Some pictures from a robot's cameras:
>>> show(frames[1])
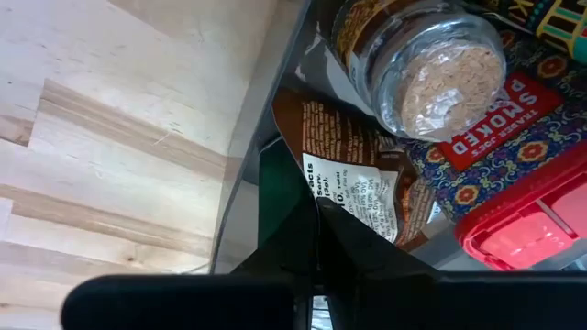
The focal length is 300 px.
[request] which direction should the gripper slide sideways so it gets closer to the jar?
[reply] right
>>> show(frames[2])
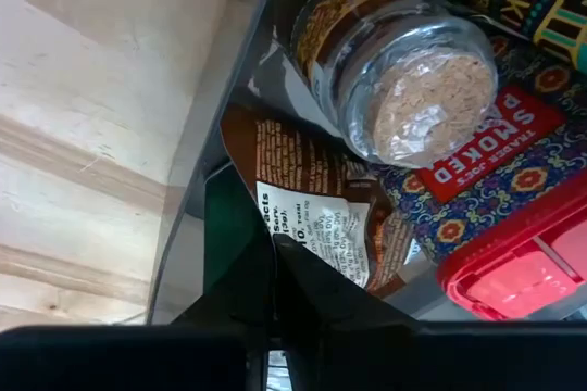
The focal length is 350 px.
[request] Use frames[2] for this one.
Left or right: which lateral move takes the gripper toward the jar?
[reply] right
